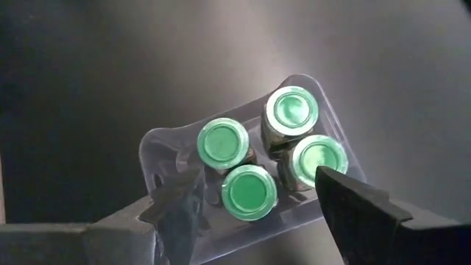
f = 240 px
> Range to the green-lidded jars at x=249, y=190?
192 mm from the camera.
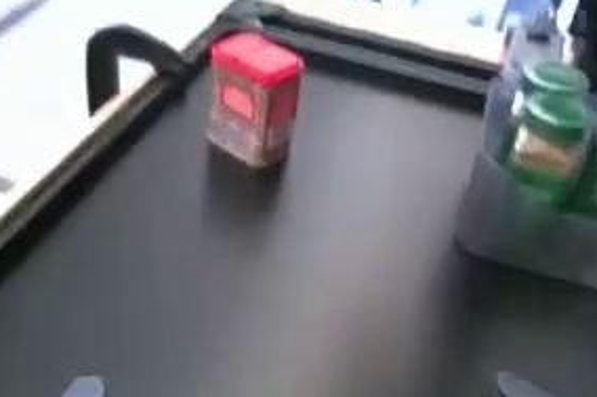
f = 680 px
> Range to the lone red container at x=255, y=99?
531 mm from the camera.
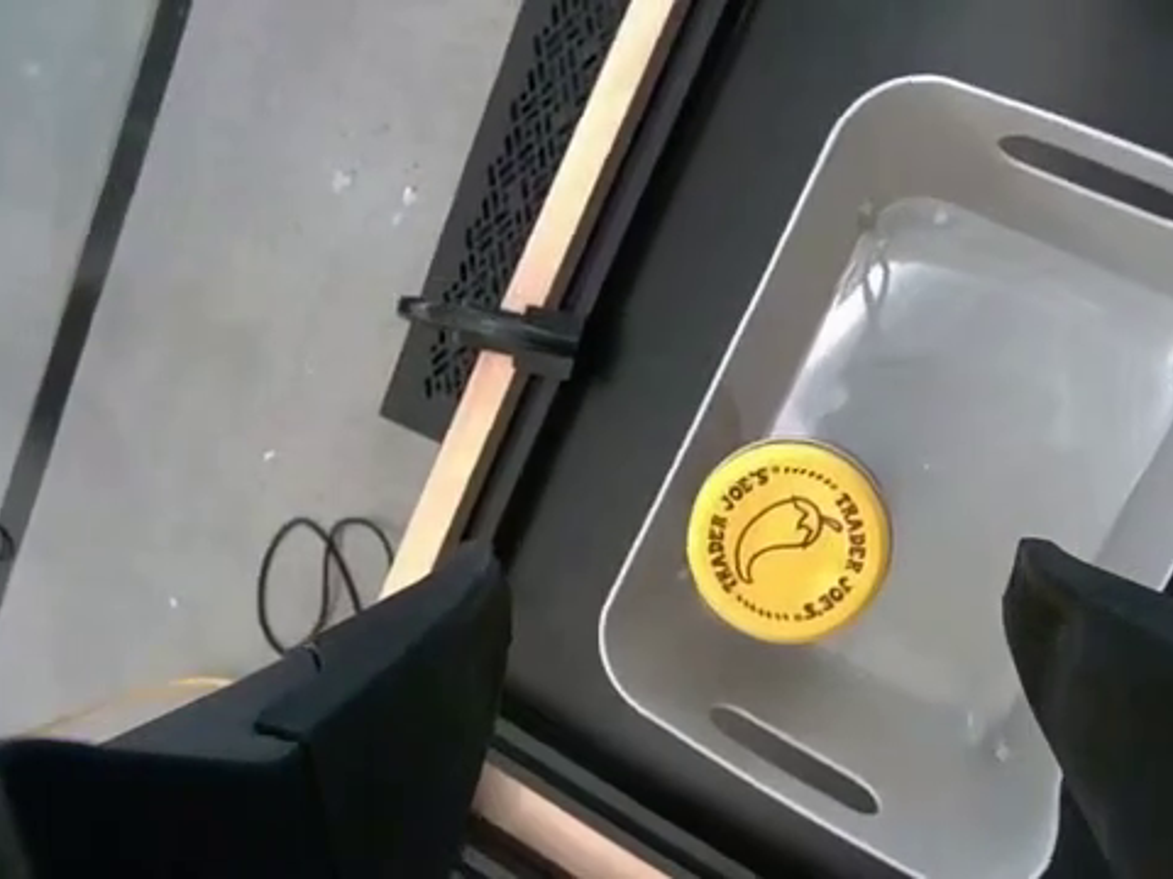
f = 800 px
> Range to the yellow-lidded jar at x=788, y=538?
182 mm from the camera.
